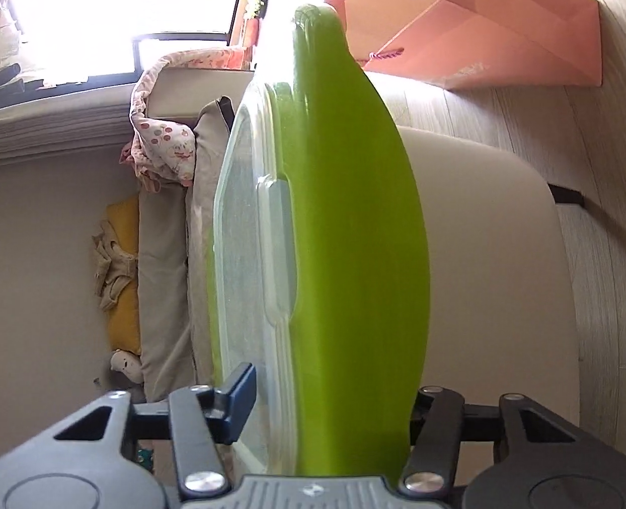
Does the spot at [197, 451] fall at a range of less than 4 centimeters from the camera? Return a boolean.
false
